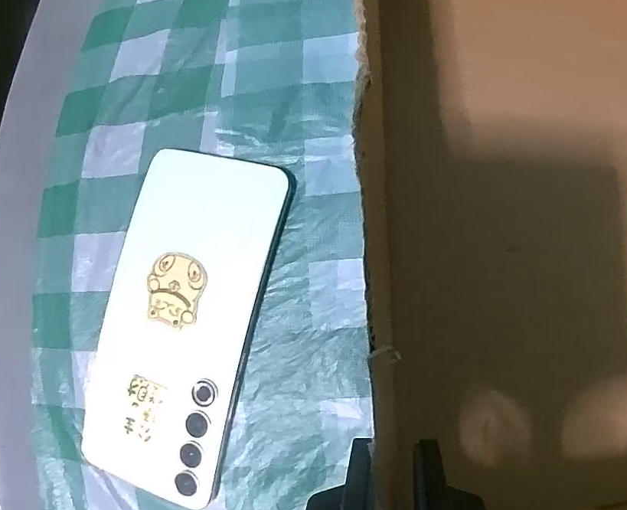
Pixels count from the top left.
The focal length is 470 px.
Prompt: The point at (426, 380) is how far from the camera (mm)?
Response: Roughly 187 millimeters.

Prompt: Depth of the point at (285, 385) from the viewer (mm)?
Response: I'd estimate 200 millimeters.

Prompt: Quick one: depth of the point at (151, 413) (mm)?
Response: About 204 millimeters from the camera.

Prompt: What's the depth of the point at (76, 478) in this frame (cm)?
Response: Roughly 21.0 centimeters.

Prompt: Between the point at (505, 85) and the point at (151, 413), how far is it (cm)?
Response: Straight line: 23.0 centimeters.

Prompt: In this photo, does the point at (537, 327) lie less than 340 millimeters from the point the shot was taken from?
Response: yes

